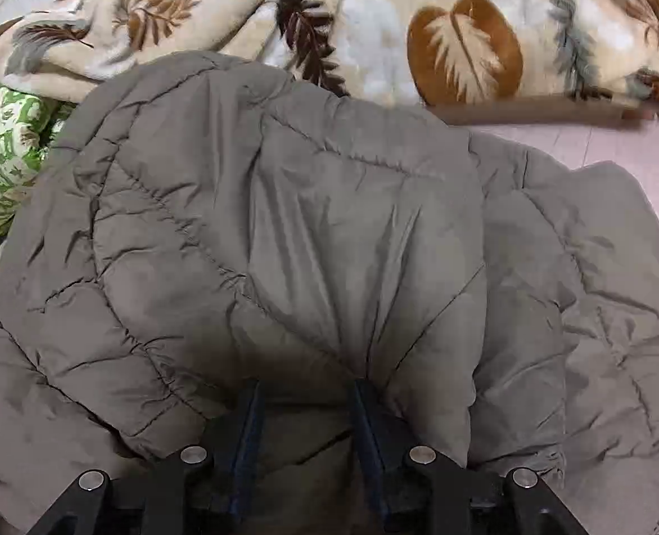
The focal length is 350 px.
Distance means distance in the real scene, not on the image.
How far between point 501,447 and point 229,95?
175 mm

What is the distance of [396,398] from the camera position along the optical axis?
0.325ft

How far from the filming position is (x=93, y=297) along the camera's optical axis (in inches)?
4.12

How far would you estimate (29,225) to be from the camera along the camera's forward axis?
11.5 cm

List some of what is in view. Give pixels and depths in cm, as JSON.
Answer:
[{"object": "folded sleeve", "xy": [282, 227], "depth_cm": 11.9}]

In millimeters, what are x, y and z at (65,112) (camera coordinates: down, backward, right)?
(-206, -306, -320)

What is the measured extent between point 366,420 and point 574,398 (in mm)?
78

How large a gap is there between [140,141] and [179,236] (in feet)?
0.160

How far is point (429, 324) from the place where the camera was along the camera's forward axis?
10.1cm

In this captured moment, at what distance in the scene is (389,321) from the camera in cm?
10.6

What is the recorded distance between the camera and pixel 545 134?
11.10 inches

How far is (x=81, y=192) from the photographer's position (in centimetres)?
11.7

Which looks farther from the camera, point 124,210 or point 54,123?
point 54,123

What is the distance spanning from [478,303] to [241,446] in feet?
0.268

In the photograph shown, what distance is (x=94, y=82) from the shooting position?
0.871ft

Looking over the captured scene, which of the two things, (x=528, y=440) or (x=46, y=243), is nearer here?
(x=528, y=440)

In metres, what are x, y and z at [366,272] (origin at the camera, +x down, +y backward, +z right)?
(0.002, -0.112, 0.012)

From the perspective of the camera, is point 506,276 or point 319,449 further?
point 506,276
